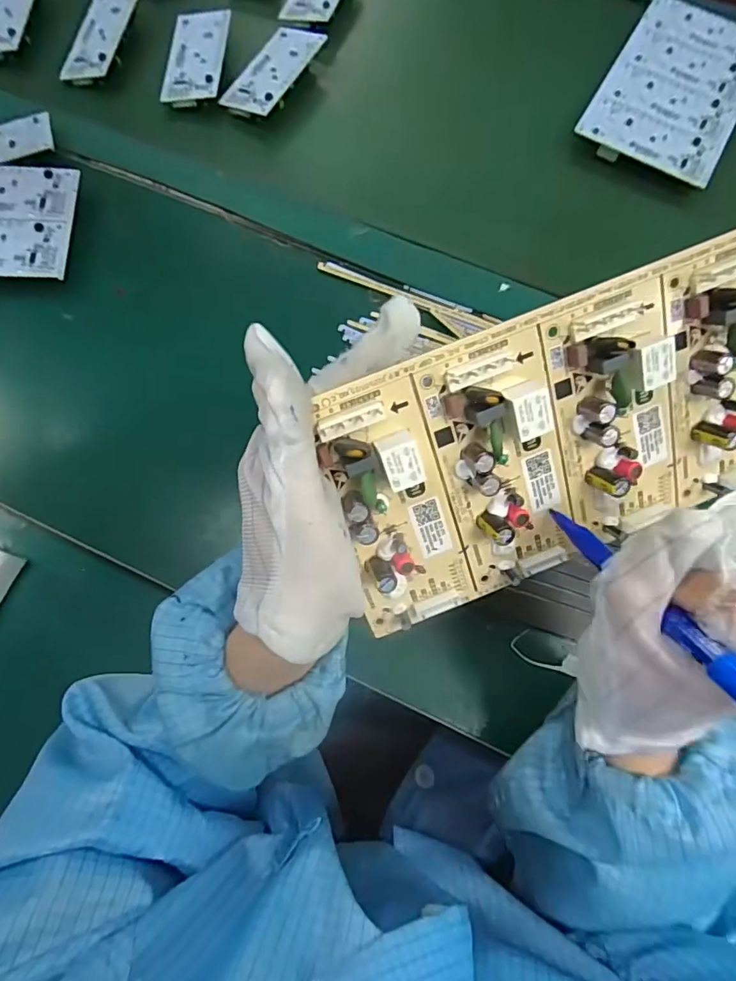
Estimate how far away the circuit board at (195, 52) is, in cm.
49.1
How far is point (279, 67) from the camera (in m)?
0.476
